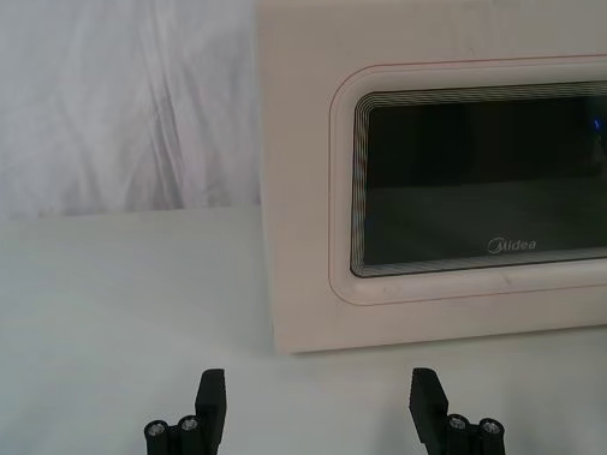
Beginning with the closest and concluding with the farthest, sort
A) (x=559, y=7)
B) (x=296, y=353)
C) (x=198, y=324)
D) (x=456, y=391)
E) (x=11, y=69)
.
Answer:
(x=559, y=7), (x=456, y=391), (x=296, y=353), (x=198, y=324), (x=11, y=69)

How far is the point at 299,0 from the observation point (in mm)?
237

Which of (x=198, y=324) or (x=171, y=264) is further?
(x=171, y=264)

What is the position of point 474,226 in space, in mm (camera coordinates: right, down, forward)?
(115, -1, 322)

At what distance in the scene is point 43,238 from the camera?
1.823ft

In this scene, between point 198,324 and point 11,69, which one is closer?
point 198,324

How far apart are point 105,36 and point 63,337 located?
37.4 centimetres

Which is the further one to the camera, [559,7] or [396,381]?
[396,381]

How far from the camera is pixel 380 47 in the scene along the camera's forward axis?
250 mm

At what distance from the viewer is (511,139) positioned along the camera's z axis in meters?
0.294

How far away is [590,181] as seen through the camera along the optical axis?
316 mm

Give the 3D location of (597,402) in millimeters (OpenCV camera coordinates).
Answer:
(195, 117, 320)

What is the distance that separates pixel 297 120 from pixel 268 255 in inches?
3.55

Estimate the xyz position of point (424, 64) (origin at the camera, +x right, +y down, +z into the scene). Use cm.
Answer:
(6.6, -8.9, 25.8)

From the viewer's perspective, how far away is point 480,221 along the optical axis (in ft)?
1.054

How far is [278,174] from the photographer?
279 mm

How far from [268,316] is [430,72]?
0.247 metres

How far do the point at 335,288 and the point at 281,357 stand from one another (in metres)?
0.085

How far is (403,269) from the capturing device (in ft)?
1.090

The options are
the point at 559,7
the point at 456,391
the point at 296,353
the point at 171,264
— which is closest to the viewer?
the point at 559,7

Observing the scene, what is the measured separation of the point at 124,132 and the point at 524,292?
51.8 cm

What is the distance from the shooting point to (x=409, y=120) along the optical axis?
0.277 metres

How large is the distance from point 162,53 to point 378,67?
1.367 ft
